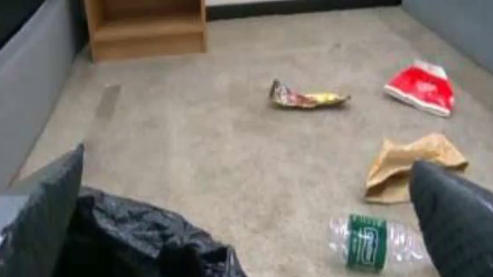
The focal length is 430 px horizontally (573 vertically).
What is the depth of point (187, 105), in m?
1.17
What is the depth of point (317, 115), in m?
1.07
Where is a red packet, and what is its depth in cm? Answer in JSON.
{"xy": [423, 87], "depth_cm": 107.2}
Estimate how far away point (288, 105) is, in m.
1.10
